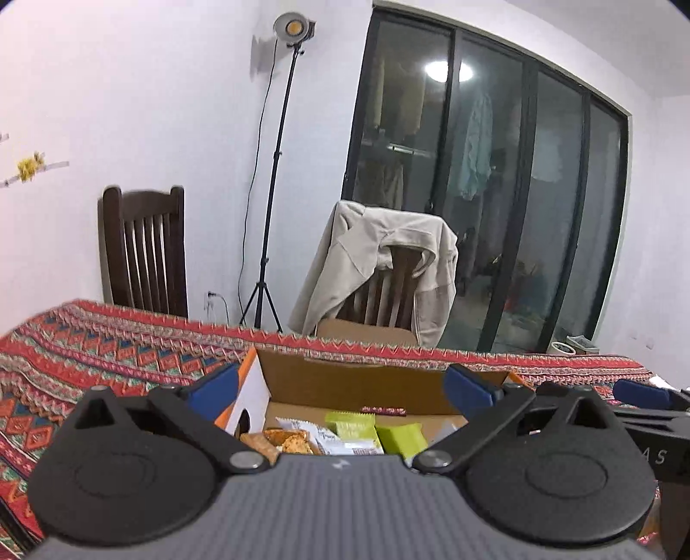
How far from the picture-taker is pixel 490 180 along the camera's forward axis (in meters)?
1.924

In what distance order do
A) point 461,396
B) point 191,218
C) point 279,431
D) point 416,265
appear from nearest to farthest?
point 461,396 → point 279,431 → point 191,218 → point 416,265

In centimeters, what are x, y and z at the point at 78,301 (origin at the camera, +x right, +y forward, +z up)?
(-52.9, 48.9, -3.0)

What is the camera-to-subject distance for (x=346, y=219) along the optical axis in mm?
1159

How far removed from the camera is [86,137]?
44.5 centimetres

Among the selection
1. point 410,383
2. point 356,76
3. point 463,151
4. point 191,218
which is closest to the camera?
point 410,383

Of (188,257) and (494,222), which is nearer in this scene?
(188,257)

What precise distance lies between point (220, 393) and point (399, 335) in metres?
1.133

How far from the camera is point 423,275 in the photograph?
120.0 centimetres

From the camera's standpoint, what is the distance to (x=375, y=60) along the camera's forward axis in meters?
1.664

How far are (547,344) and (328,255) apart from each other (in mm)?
2010

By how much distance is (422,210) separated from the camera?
6.503ft

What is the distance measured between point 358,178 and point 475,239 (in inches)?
35.26

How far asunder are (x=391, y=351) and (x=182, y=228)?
773mm

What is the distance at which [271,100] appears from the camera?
1449mm

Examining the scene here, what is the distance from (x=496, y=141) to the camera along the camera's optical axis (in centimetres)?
183.2

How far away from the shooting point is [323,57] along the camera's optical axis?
1.483 m

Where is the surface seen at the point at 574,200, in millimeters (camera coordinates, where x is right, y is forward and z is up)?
(1767, 1911, 650)

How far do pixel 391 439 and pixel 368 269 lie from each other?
903 millimetres

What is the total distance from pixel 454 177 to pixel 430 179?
0.172 meters

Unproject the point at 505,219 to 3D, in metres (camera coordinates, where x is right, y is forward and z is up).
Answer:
(1.134, 1.990, 0.468)

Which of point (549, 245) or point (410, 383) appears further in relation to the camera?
point (549, 245)

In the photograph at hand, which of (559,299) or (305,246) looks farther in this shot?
(559,299)
